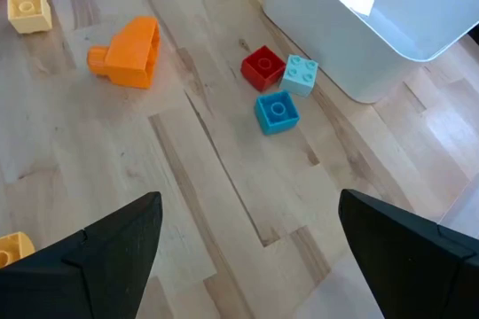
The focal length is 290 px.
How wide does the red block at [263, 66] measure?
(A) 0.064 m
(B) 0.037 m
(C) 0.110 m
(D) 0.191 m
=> B
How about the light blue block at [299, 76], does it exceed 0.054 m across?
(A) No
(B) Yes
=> A
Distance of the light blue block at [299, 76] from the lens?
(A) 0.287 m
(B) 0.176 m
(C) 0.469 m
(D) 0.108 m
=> A
